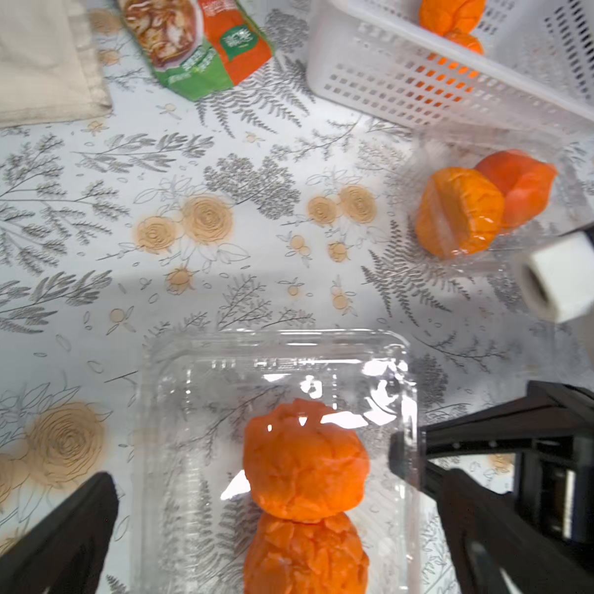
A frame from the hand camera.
axial distance tip to the container at pixel (x=363, y=42) (centimeters) = 27.1
axial distance tip to the green packet (centimeters) = 31.2
the green packet lateral offset from jaws (centimeters; positive means right) = -6.7
distance from fingertips to the orange at pixel (x=306, y=465) (centimeters) = 7.7
gripper lateral delta to the container at pixel (x=363, y=42) (centimeters; use signs: + is right) = 7.4
